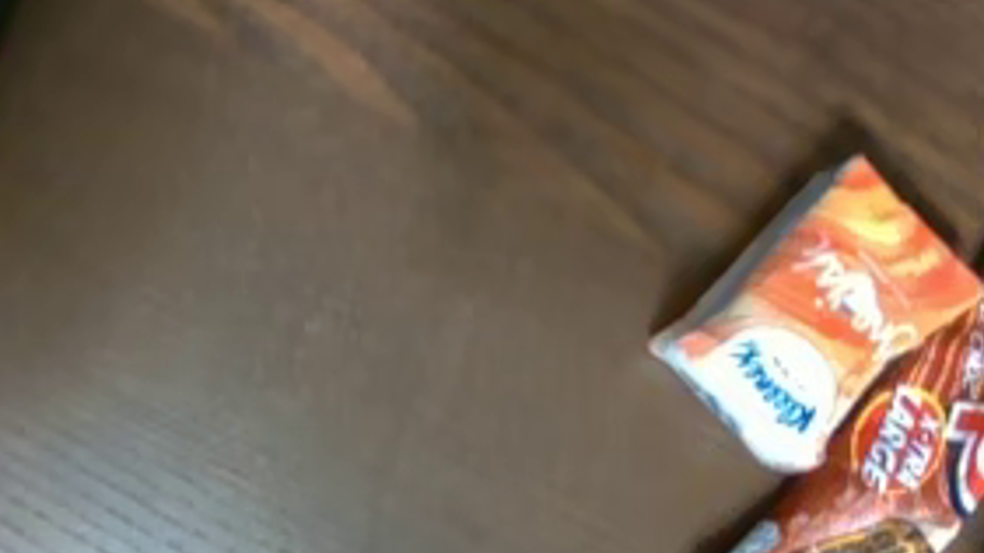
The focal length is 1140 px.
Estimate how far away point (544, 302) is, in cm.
33.0
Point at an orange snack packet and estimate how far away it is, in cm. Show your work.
Position in the image: (845, 285)
Opposite edges: (722, 415), (920, 217)
Apparent span = sqrt((920 - 722)^2 + (415 - 217)^2) = 280 px
Actual span ≈ 7.4 cm
Distance from the camera = focal length * actual span / apparent span = 1140 * 7.4 / 280 = 30.1 cm
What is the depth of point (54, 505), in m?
0.332
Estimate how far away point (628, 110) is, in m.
0.327
